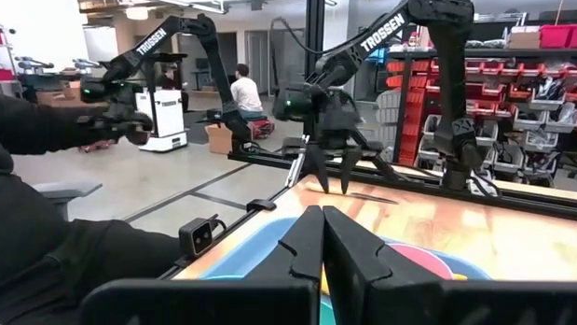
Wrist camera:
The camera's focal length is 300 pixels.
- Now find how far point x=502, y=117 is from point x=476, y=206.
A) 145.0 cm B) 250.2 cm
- A
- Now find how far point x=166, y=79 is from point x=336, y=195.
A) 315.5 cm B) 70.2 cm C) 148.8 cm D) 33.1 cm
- A
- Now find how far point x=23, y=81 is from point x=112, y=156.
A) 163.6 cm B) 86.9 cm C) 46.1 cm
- A
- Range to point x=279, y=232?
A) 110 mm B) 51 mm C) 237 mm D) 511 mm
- D
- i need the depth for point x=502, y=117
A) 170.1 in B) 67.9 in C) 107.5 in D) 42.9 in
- B
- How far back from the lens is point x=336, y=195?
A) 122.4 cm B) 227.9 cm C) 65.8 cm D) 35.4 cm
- C
